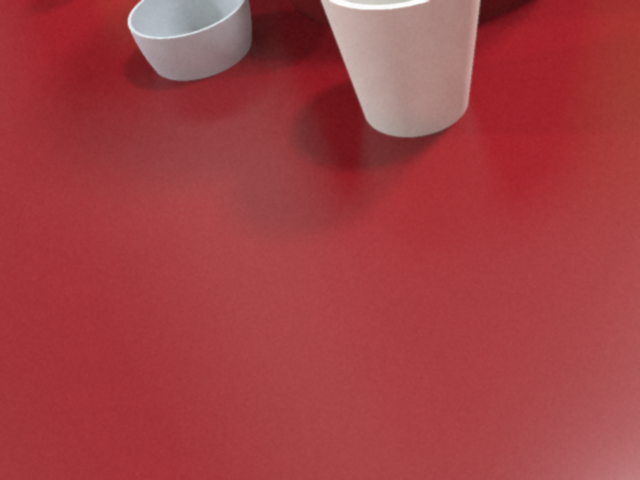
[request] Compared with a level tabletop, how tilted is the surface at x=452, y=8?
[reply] around 81 deg
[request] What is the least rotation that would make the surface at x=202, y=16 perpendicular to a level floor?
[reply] around 14 deg
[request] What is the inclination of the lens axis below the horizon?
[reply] around 43 deg
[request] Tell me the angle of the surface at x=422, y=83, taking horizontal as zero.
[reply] around 81 deg
